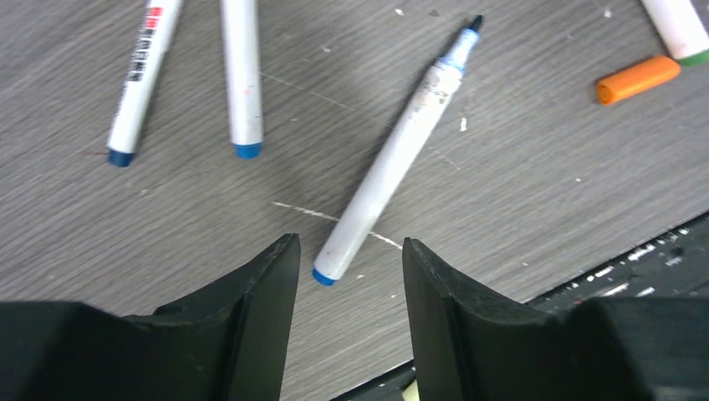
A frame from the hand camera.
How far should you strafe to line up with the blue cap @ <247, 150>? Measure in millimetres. left by 44
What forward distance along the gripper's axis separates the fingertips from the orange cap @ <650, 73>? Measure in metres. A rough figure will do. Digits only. 0.07
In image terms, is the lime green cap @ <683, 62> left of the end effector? nope
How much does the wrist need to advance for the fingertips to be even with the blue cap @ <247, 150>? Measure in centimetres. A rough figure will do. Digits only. 3
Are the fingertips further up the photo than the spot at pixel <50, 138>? nope
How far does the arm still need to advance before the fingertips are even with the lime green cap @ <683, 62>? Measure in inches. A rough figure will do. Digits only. 3
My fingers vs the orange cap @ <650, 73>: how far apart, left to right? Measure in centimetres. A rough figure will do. right by 14
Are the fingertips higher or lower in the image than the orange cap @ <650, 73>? lower
